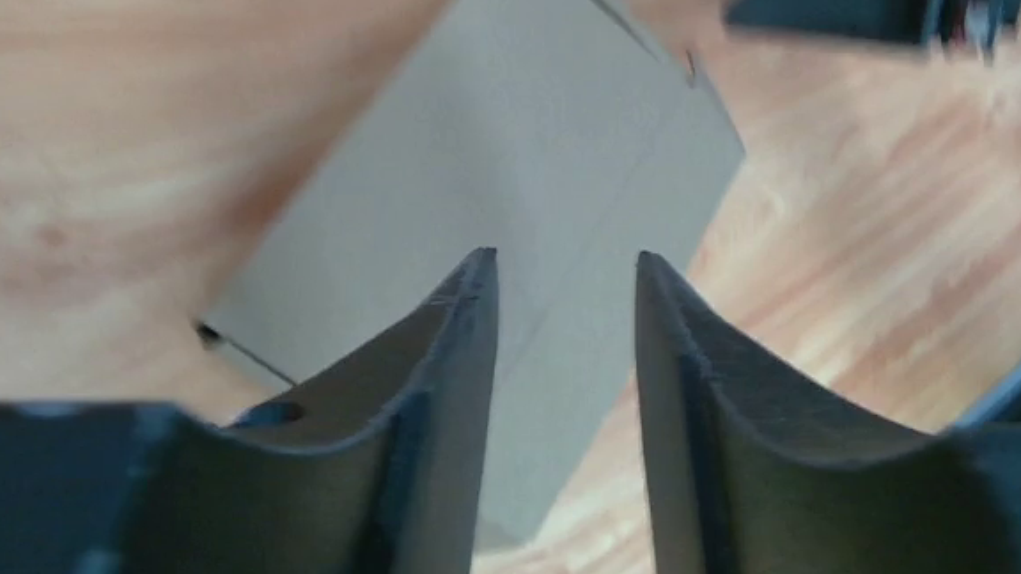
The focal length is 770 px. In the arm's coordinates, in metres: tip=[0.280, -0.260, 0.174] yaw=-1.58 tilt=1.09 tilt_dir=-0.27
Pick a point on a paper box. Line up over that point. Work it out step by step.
Paper box: pixel (539, 144)
Spot straight below the gripper: (412, 270)
Offset right in the picture ≈ 0.045 m
Offset up in the picture ≈ 0.045 m
Picture right, in the arm's axes = (cos(yaw), sin(yaw)) = (cos(-1.58), sin(-1.58)) = (-0.009, -1.000)
Picture up, in the arm's axes = (-sin(yaw), cos(yaw)) = (1.000, -0.009)
Move = offset right × picture right + offset up × picture up = 0.045 × (-0.009, -1.000) + 0.045 × (1.000, -0.009) = (0.045, -0.045) m
New position = tip + move = (0.280, -0.260) + (0.045, -0.045) = (0.325, -0.305) m
Distance to move = √(0.045² + (-0.045)²) = 0.064 m
Lined up already (within 0.02 m)? 0.064 ≥ 0.02, so no
